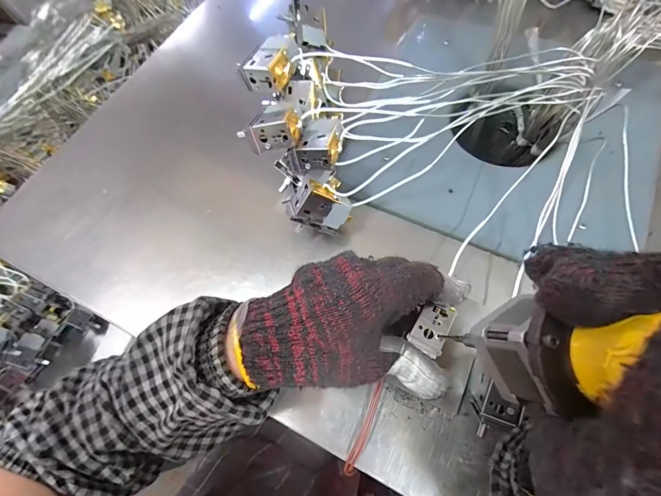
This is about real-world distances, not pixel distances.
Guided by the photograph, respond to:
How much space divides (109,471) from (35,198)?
1.062ft

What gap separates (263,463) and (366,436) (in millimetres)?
224

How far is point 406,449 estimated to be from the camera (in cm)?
27.2

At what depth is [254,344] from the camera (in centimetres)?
19.6

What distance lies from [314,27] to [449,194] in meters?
0.24

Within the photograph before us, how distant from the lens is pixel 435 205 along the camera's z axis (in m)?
0.35

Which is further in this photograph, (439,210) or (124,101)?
(124,101)

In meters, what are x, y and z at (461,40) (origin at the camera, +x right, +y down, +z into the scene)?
(0.175, -0.278, 0.440)

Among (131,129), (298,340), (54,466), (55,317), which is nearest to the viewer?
(298,340)

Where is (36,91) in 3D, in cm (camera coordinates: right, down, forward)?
(-45.6, -24.4, 50.9)

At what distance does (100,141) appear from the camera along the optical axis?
0.41 m

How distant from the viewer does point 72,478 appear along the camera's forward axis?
0.22 meters

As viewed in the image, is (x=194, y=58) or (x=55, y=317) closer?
(x=194, y=58)

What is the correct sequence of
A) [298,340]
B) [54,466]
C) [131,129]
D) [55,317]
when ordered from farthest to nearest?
[55,317] → [131,129] → [54,466] → [298,340]

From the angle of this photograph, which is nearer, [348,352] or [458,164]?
[348,352]

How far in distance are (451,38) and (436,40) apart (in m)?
0.02

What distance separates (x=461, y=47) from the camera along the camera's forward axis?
437mm

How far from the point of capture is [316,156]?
0.919ft

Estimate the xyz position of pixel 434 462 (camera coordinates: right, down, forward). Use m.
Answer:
(0.085, 0.175, 0.268)

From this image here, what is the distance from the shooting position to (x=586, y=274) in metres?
0.11

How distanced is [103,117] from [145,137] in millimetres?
69

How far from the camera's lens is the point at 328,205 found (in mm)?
306

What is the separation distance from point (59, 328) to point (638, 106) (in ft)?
2.90
